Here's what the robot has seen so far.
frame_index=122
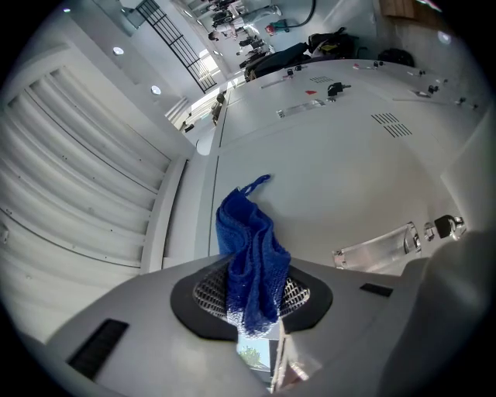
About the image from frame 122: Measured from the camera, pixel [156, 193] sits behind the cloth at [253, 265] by 939mm.
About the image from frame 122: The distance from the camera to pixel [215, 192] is 191mm.
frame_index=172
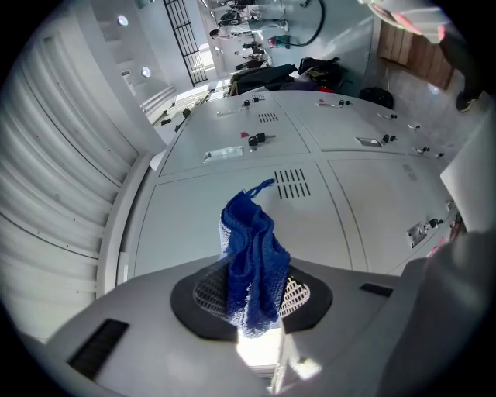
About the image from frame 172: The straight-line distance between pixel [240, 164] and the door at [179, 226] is 186mm.
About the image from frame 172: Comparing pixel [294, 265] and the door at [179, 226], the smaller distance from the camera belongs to pixel [294, 265].
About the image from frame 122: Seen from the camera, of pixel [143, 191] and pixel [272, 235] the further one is pixel [143, 191].
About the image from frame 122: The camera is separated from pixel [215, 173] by 215mm.
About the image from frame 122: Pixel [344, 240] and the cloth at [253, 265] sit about 88mm from each other.
